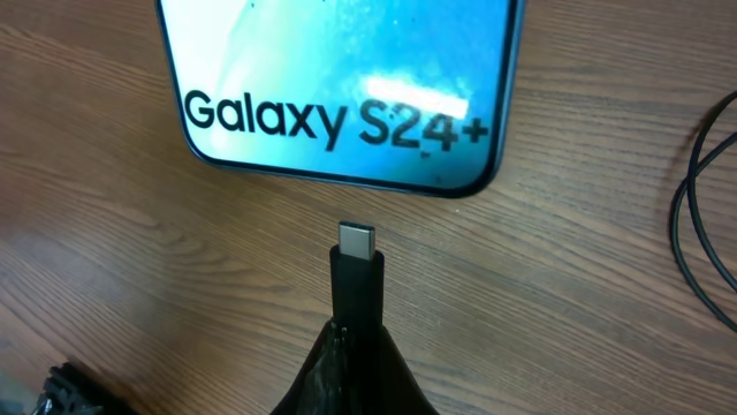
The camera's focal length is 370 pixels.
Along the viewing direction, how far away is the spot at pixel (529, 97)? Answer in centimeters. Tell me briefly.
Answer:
Looks like 32.5 cm.
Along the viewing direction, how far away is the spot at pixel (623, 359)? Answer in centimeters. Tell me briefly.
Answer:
Looks like 28.7 cm.
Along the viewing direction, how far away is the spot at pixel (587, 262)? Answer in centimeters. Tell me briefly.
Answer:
Looks like 30.0 cm.
